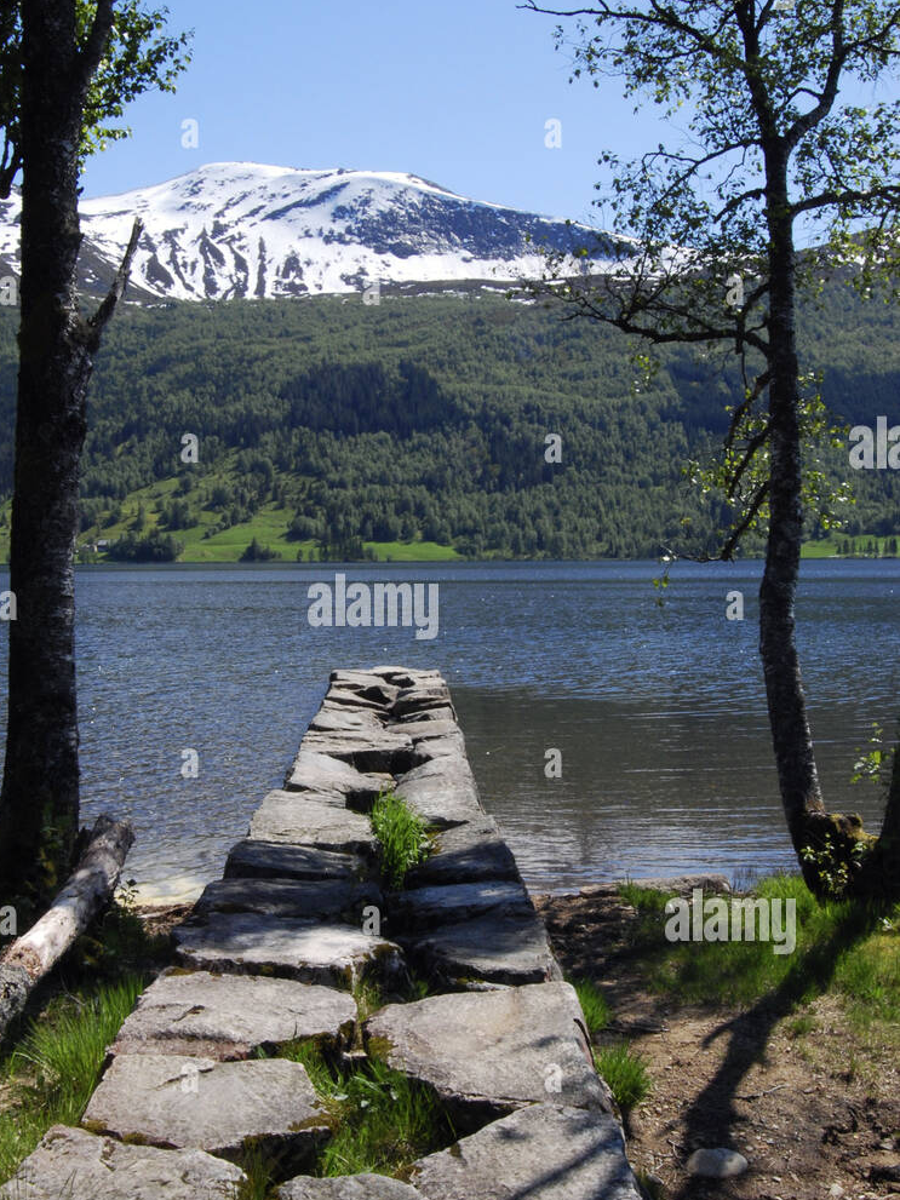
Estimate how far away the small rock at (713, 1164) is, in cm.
548.0
